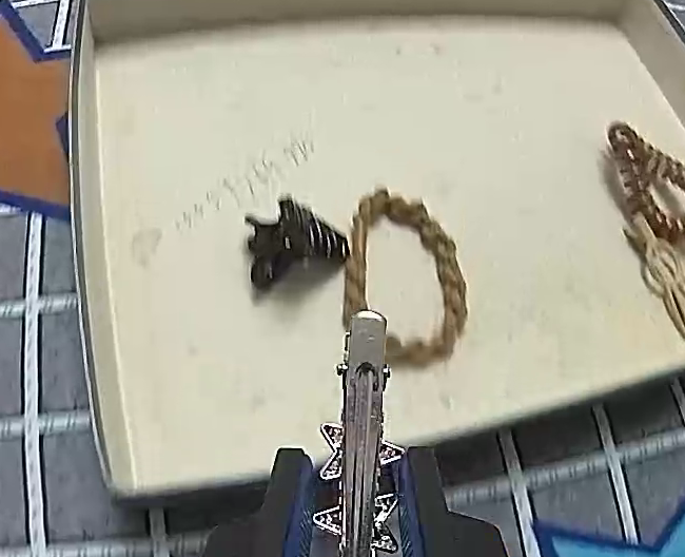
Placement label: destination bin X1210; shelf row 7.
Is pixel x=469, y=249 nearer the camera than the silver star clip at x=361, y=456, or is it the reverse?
the silver star clip at x=361, y=456

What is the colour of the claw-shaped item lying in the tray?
The claw-shaped item is black.

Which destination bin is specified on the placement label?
The specified destination bin is X1210.

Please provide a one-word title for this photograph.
Accessories

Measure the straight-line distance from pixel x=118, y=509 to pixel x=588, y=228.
0.205 meters

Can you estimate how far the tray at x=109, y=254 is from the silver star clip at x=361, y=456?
0.135 meters

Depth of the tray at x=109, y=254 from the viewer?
0.220 meters

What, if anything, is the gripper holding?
The gripper is holding a silver metal clip decorated with star shapes.

